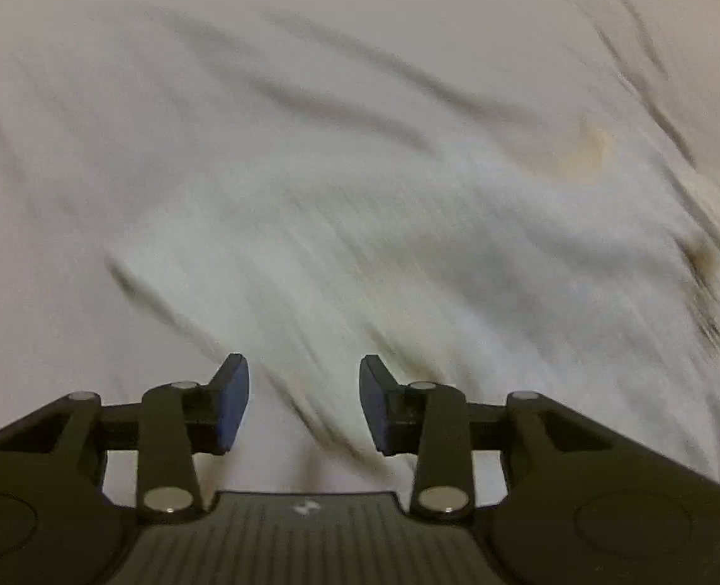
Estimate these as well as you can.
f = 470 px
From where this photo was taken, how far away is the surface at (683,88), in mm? Roughly 481 millimetres from the viewpoint.
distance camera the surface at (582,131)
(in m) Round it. Roughly 0.39 metres from the viewpoint.
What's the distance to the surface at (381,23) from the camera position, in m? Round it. Approximately 0.36 metres.
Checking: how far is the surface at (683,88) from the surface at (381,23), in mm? My estimate is 443 millimetres.
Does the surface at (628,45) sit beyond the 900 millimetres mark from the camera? No
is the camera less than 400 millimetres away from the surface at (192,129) Yes
